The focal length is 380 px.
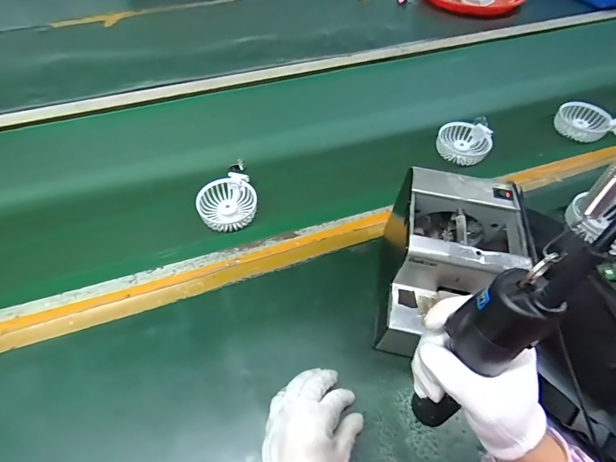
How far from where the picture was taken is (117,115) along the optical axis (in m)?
0.738

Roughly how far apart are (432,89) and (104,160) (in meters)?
0.707

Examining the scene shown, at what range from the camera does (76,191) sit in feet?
2.396

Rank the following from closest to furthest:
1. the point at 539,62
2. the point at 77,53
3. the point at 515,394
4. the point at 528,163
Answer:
the point at 515,394 < the point at 539,62 < the point at 528,163 < the point at 77,53

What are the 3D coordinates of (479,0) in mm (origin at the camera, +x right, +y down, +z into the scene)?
(417, -565, 930)

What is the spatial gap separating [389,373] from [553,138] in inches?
21.92

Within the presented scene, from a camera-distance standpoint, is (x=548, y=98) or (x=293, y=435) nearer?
(x=293, y=435)

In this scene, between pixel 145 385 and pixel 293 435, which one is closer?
pixel 293 435

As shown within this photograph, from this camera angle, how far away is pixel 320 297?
1.654 ft

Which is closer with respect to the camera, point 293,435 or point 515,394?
point 515,394

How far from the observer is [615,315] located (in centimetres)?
44.2

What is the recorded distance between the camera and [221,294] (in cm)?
49.8

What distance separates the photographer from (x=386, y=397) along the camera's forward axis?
440 mm

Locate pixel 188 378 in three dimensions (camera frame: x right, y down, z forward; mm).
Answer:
(-143, 175, 441)

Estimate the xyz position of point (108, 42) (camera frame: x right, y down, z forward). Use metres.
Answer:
(-0.486, -0.456, 0.878)

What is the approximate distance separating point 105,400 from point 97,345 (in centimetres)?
6.7

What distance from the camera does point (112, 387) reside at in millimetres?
425

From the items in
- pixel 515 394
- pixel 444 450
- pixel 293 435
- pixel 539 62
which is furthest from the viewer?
pixel 539 62

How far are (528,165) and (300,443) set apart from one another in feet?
2.102

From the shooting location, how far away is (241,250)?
542 mm

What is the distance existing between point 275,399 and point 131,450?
0.537 ft

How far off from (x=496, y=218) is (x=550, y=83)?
0.338m

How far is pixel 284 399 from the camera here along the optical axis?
0.397 m
